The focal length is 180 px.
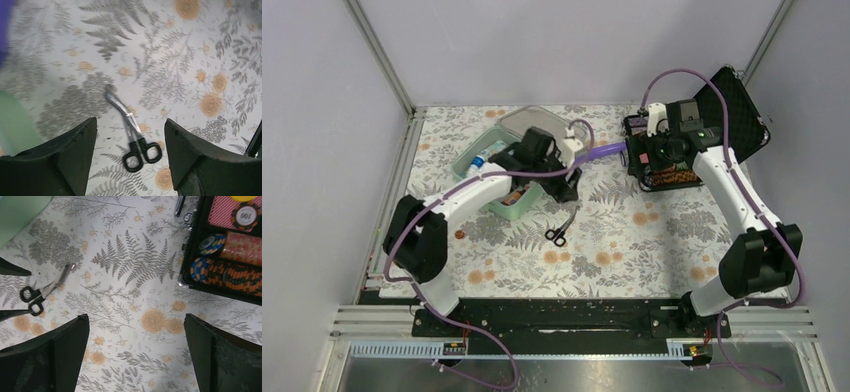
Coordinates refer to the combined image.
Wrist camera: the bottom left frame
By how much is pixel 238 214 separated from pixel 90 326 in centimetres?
32.3

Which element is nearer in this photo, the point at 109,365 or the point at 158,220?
the point at 158,220

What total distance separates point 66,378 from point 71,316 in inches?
10.86

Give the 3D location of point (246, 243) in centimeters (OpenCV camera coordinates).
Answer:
(16.2, -7.2, 24.1)

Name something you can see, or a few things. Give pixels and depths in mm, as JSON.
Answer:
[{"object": "cloth", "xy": [136, 316], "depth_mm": 338}]

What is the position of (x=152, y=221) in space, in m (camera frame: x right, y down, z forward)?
(0.038, -0.127, 0.309)

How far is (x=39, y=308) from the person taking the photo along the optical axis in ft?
1.25

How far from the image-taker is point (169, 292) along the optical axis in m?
0.32

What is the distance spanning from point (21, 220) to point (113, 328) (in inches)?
10.77

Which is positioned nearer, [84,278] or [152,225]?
[152,225]

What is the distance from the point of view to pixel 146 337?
0.34 meters

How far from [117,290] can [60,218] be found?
17.9 centimetres

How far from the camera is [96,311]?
354 mm

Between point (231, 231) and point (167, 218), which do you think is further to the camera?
point (167, 218)

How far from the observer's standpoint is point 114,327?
350 mm

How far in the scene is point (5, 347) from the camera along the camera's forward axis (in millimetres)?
415

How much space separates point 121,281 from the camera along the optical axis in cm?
33.5

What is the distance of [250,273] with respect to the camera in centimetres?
25.2
